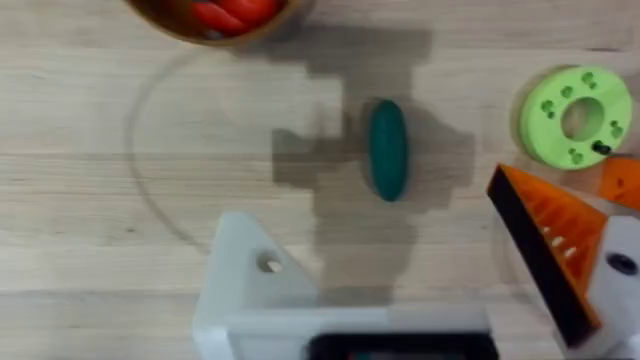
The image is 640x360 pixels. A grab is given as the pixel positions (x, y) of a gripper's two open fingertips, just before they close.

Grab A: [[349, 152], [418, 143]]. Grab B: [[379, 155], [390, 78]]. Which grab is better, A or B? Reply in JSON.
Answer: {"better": "A", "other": "finger_hits_object"}

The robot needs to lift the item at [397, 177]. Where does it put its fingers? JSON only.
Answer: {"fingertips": [[354, 154], [413, 150]]}

